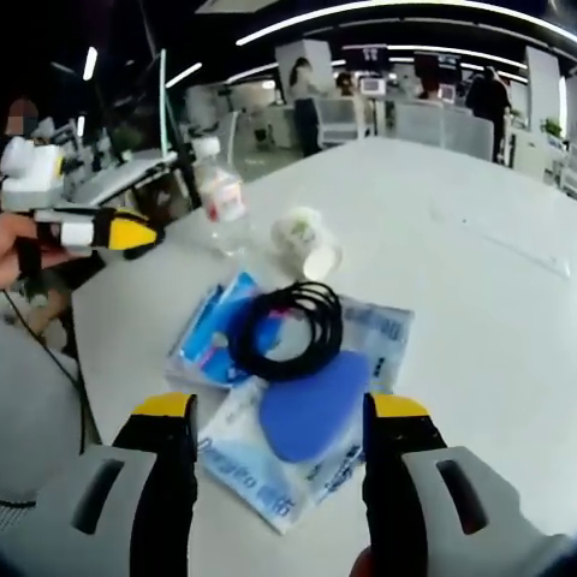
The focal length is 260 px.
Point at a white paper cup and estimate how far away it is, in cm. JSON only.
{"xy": [303, 239], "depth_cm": 29.1}
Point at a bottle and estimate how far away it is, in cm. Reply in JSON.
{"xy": [220, 185], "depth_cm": 31.1}
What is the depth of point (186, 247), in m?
0.442
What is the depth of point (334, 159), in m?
0.691
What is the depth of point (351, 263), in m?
0.322
